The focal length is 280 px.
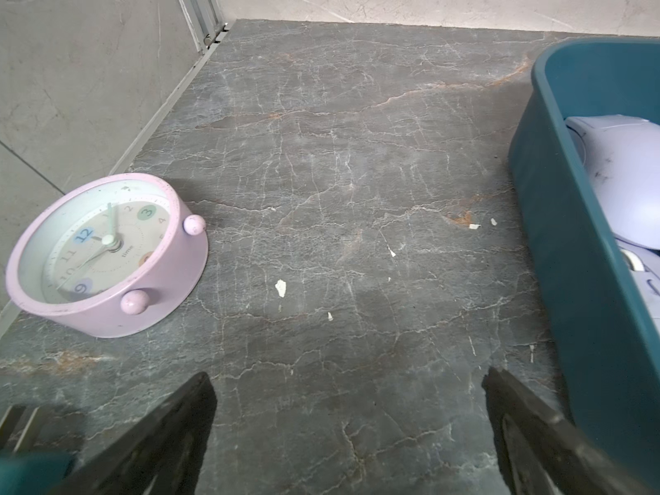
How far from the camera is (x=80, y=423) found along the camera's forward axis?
14.5cm

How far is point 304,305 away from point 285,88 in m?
0.212

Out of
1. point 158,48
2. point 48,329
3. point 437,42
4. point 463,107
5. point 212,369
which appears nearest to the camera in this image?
point 212,369

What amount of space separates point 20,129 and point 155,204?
0.503 feet

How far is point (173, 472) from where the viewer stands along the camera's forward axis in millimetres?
83

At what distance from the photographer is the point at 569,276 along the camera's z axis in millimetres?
117

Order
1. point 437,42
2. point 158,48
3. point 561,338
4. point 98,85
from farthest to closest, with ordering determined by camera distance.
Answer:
point 158,48 > point 437,42 > point 98,85 > point 561,338

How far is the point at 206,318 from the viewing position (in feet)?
0.540

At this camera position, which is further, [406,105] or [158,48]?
[158,48]

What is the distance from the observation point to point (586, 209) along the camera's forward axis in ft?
0.330

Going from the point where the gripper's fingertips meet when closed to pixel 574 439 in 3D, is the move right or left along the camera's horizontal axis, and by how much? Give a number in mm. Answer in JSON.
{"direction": "right", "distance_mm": 41}

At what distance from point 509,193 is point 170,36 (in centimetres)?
40.8

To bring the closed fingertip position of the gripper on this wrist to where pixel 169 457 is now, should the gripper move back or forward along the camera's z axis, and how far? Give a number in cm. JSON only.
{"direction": "back", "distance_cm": 1.8}

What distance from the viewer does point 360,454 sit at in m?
0.126

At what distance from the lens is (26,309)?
5.45 inches

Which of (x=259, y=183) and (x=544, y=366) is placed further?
(x=259, y=183)

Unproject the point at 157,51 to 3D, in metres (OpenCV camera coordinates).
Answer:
(-0.197, -0.212, 0.326)

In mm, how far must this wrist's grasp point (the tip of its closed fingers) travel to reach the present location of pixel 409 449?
55

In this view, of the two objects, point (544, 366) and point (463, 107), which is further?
point (463, 107)

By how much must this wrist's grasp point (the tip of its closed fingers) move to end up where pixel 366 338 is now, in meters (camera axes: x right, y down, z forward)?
(0.013, -0.001, 0.053)

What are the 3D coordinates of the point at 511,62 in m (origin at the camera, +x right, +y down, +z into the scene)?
(0.187, -0.178, 0.265)

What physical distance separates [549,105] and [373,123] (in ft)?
0.433

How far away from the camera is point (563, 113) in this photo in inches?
7.35

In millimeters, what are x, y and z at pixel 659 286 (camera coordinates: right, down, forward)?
(144, 16, 111)

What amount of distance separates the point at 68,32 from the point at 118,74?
44 millimetres

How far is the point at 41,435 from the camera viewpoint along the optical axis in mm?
145

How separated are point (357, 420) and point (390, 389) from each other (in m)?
0.021
